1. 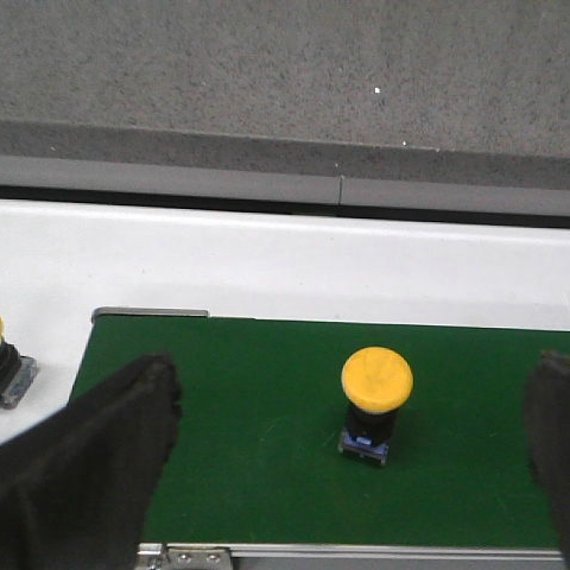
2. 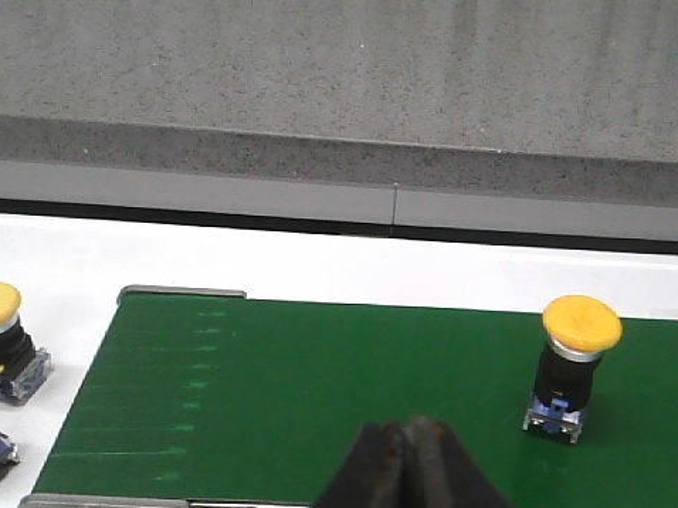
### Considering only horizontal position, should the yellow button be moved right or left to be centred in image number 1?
Left

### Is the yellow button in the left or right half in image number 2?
Right

